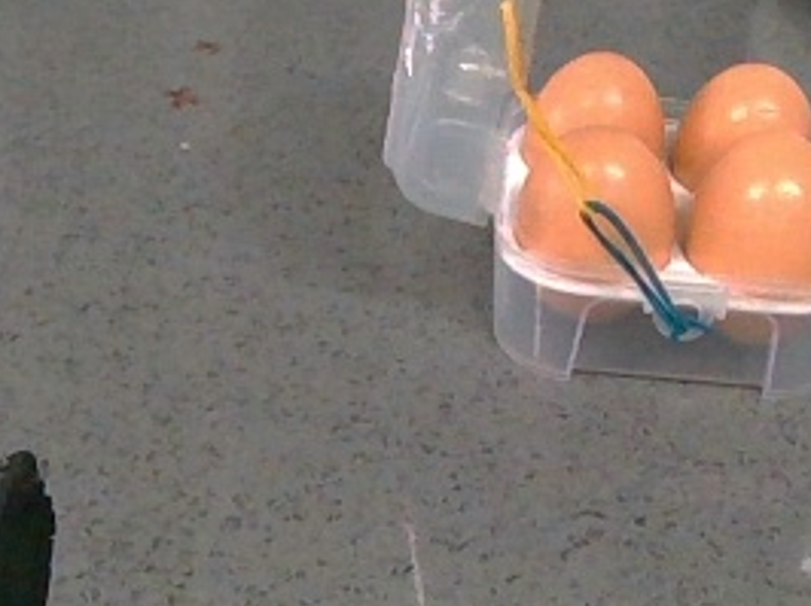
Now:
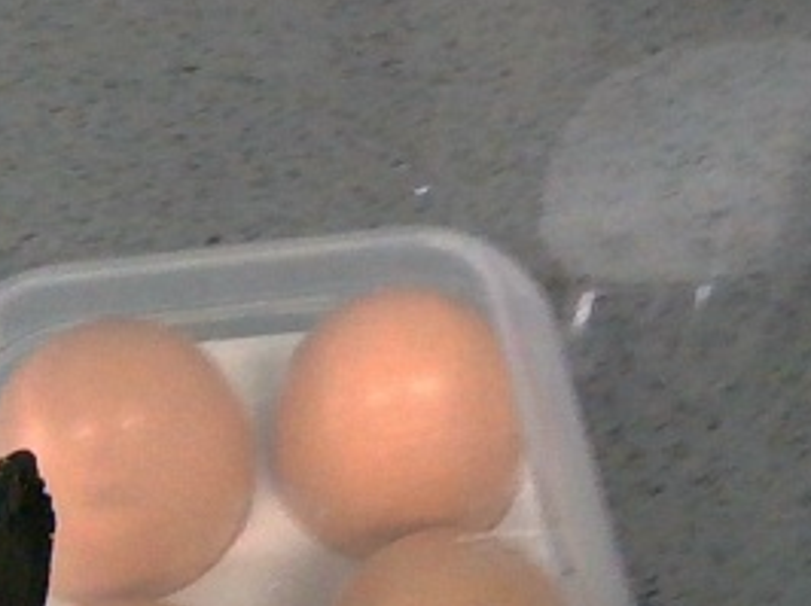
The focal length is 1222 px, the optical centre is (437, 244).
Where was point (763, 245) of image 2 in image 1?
out of view
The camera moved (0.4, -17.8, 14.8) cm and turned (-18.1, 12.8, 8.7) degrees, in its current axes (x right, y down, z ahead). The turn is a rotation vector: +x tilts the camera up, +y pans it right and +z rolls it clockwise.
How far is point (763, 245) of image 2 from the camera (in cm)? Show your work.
In image 1: out of view, so can't triangulate
Estimated depth ≈ 28.3 cm
